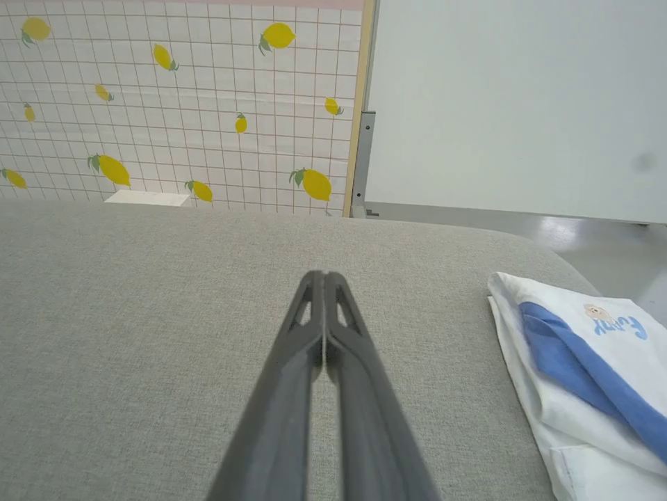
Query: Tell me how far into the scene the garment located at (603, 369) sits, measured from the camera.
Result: 24.9 cm.
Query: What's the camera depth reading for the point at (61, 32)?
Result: 75.4 cm.
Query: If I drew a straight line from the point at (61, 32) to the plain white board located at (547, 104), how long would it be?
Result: 131.0 cm.
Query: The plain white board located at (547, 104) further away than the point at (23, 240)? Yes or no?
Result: Yes.
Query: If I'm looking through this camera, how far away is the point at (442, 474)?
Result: 22.0 cm.
